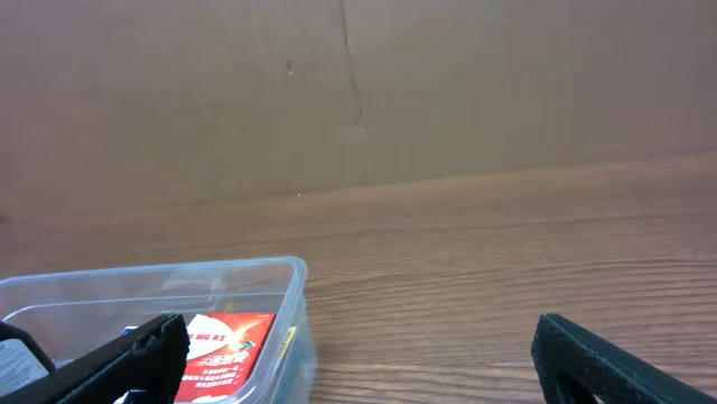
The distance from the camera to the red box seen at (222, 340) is 26.8 cm.
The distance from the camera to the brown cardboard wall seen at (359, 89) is 59.0 cm.
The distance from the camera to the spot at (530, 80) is 54.8 cm.
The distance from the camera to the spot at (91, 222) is 72.7 cm.
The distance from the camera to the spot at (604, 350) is 7.0 cm.
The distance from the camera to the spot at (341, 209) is 57.8 cm.
